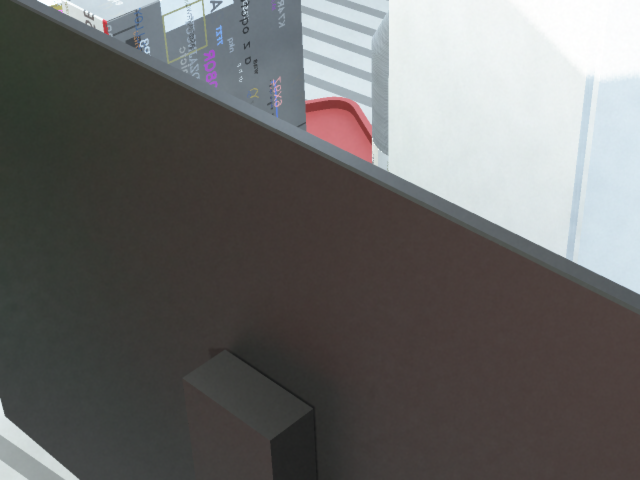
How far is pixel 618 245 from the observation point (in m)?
0.52

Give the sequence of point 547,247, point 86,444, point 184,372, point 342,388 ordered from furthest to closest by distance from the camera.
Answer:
point 86,444, point 184,372, point 547,247, point 342,388

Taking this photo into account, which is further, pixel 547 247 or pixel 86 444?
pixel 86 444

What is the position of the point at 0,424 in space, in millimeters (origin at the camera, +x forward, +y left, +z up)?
(898, 238, -137)

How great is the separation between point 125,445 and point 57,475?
205 millimetres

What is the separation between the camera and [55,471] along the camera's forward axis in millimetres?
859

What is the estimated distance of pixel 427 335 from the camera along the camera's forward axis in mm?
428

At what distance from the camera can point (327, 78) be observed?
1307mm

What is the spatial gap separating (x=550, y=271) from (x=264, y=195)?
13.3 cm

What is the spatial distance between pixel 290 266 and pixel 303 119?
0.51m

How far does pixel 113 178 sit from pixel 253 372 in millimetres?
108

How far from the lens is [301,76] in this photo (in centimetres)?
94.8

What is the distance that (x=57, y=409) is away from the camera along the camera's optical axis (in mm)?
724

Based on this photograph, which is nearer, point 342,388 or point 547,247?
point 342,388

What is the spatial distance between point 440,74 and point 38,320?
263 mm

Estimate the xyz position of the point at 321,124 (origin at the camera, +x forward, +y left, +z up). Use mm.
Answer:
(1225, -2, 117)

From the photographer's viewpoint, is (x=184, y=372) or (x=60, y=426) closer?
(x=184, y=372)

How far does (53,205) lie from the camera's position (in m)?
0.60

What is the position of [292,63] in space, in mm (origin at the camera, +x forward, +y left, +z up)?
(935, 21, 137)

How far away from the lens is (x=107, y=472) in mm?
712

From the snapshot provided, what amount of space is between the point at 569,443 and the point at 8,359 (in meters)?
0.44

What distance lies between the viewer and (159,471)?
0.66 meters

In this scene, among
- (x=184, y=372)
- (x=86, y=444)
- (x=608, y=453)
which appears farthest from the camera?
(x=86, y=444)
